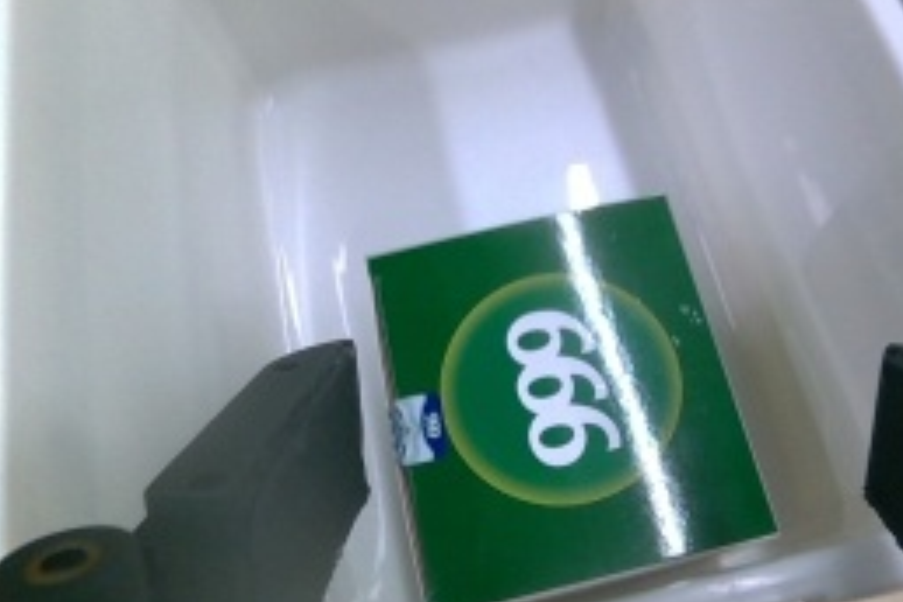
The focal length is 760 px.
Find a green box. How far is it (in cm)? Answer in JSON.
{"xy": [579, 463], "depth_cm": 16.7}
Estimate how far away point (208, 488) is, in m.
0.067
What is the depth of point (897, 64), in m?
0.156
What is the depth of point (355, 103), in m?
0.312
